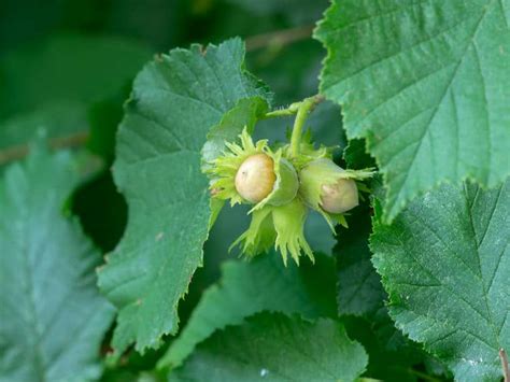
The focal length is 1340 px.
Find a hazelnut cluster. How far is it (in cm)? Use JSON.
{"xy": [282, 192], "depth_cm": 45.1}
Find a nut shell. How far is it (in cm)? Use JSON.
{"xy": [255, 178], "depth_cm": 44.7}
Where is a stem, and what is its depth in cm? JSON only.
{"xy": [301, 121], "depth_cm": 45.9}
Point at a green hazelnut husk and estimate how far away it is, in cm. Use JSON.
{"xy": [330, 186], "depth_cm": 44.9}
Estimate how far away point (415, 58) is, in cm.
43.1
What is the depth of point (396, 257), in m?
0.458
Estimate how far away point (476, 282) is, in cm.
46.1
